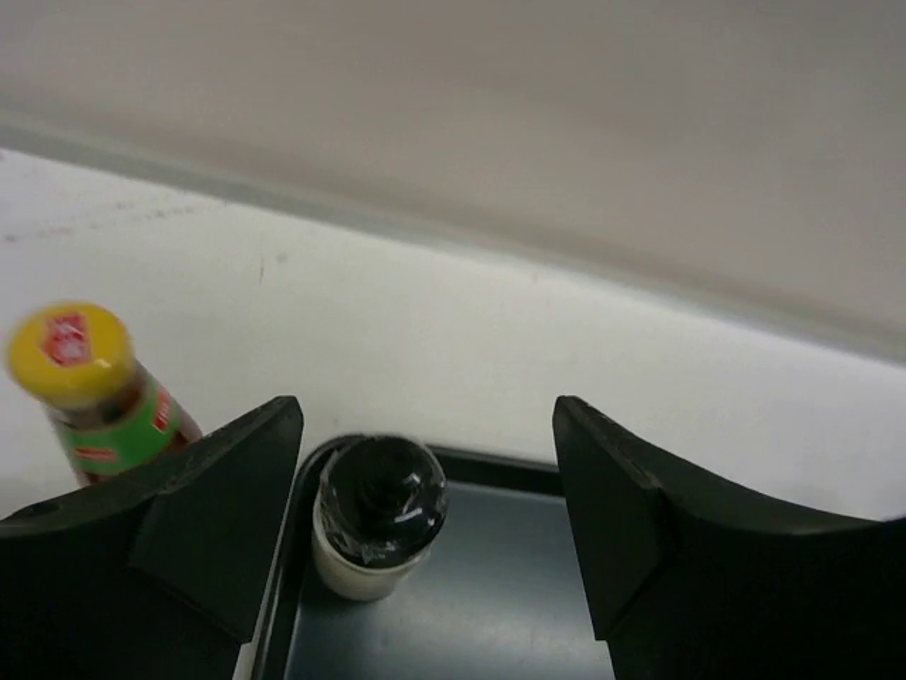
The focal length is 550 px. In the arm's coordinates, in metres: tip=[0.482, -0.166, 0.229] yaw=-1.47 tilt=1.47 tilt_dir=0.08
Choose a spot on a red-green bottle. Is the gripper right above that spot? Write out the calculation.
Red-green bottle: pixel (99, 390)
Spot straight below the gripper: (370, 521)
Gap right in the picture ≈ -0.095 m
Gap up in the picture ≈ 0.015 m
Picture right, in the arm's axes = (cos(yaw), sin(yaw)) = (cos(-1.47), sin(-1.47)) = (0.101, -0.995)
Picture up, in the arm's axes = (-sin(yaw), cos(yaw)) = (0.995, 0.101)
Move = gap right × picture right + gap up × picture up = -0.095 × (0.101, -0.995) + 0.015 × (0.995, 0.101) = (0.005, 0.096) m
Goal = tip + move = (0.482, -0.166) + (0.005, 0.096) = (0.487, -0.070) m
Distance to move = √(0.005² + 0.096²) = 0.096 m
Lined up (within 0.02 m)? 0.096 ≥ 0.02, so no
